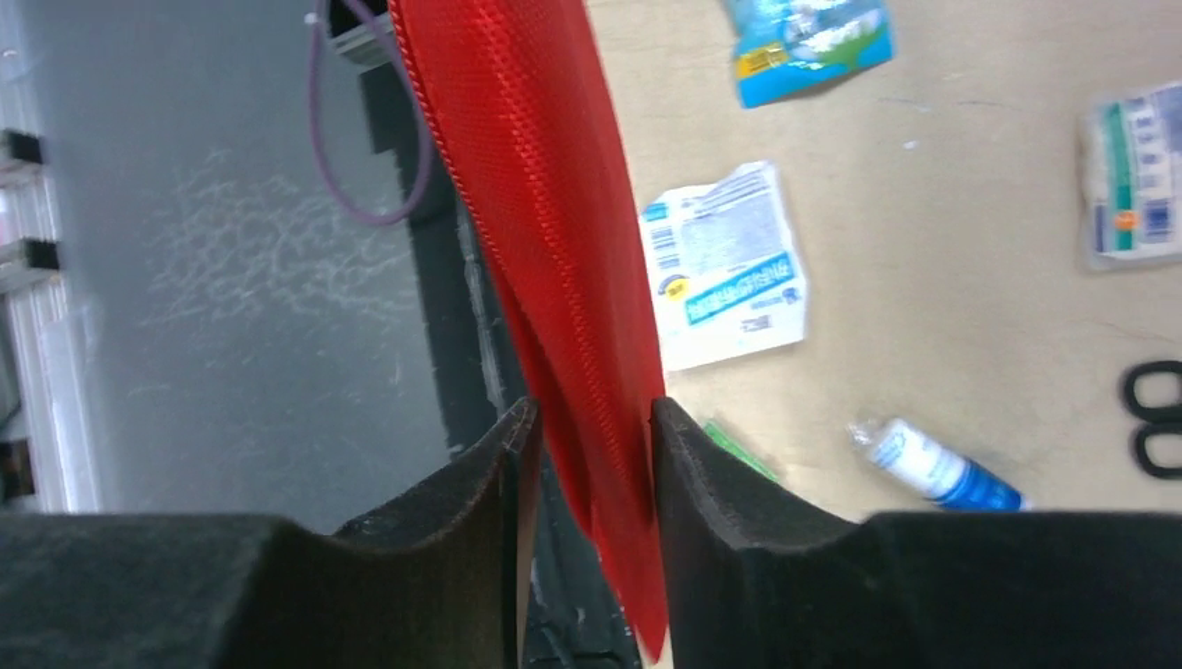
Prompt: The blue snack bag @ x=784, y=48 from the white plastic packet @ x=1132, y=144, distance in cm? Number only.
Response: 18.9

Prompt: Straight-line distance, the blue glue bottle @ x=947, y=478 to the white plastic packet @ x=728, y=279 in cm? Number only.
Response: 16.3

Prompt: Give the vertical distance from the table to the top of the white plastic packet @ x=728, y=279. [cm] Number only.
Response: 1.9

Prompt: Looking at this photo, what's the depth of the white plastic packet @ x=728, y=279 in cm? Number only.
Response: 37.2

